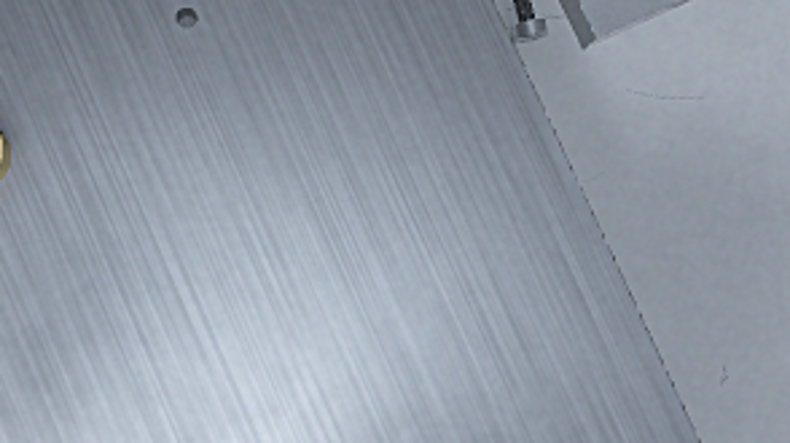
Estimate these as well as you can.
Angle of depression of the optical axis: 80°
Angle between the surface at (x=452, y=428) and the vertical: 90°
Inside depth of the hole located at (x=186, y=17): 0.7 cm
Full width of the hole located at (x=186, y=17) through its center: 0.5 cm
